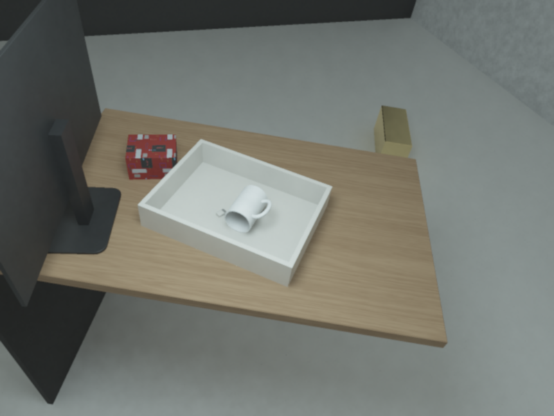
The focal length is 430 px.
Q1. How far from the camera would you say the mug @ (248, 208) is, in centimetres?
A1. 105.5 cm

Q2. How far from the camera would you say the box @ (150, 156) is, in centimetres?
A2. 113.9 cm

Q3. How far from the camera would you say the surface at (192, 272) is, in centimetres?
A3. 99.3 cm

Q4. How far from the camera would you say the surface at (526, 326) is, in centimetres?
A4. 201.2 cm

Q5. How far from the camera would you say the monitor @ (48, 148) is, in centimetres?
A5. 85.4 cm

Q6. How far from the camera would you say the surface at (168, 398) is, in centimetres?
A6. 161.3 cm

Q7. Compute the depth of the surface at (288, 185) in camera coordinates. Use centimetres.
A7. 118.7 cm

